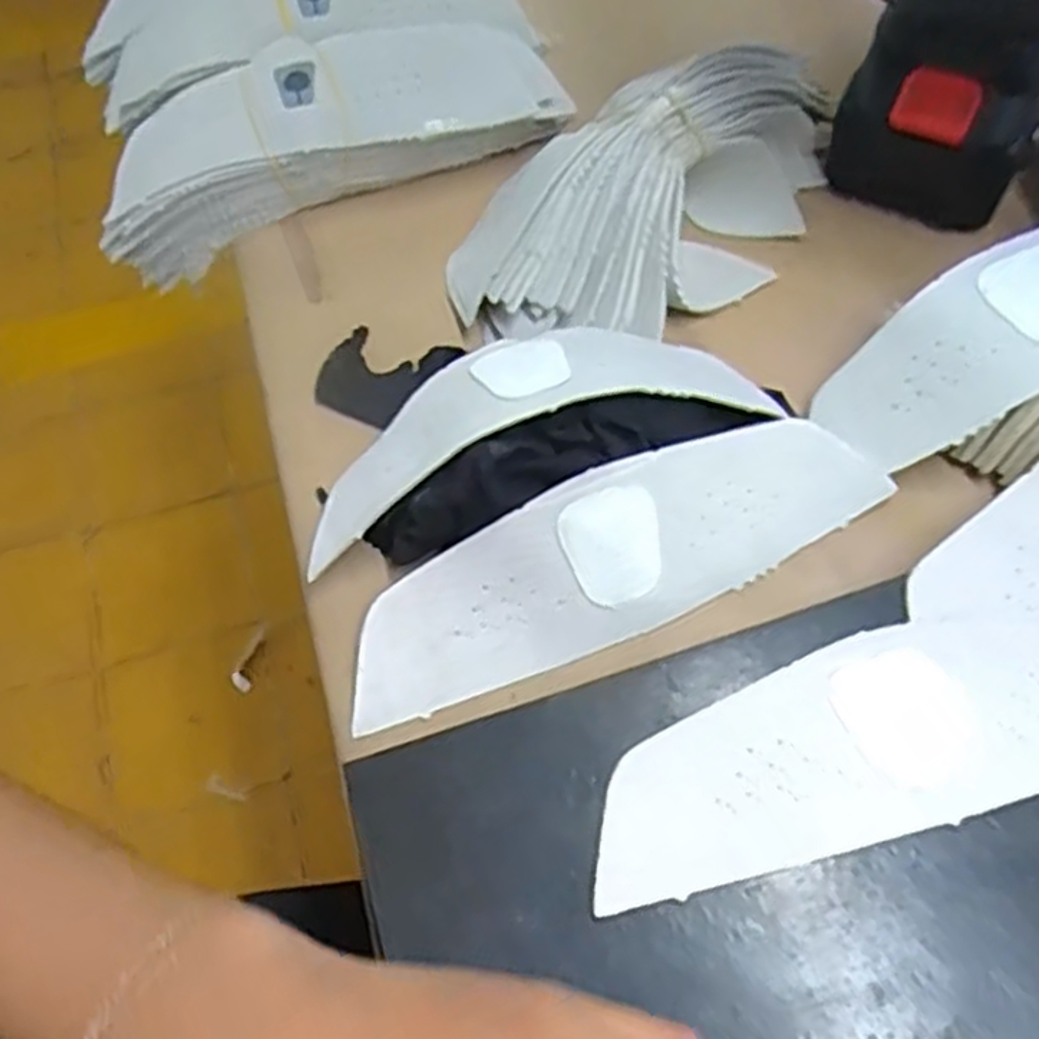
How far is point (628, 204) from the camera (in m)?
0.373
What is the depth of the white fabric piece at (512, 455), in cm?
34.8
